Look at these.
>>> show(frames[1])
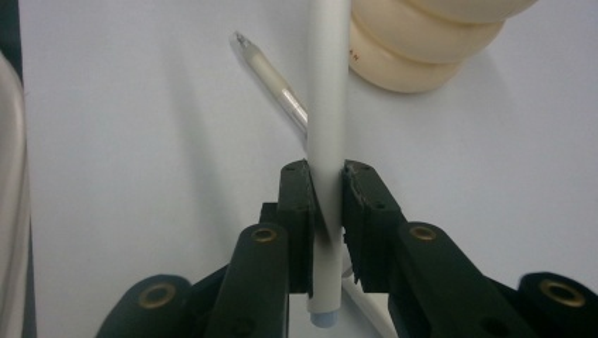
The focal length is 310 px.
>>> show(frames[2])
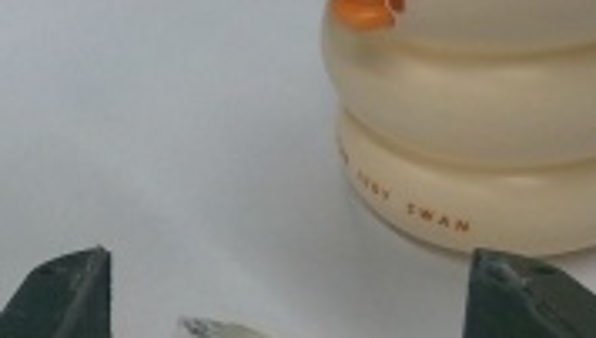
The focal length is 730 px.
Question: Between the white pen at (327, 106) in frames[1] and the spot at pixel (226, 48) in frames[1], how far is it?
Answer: I'd say 6 inches.

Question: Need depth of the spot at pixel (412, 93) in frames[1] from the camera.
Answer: I'd say 9 inches.

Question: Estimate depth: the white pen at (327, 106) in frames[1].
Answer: Roughly 3 inches from the viewpoint.

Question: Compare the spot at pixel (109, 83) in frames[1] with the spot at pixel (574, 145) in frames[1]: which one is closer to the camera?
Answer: The spot at pixel (109, 83) in frames[1] is in front.

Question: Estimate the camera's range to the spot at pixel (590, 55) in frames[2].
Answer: It's roughly 6 inches from the lens.

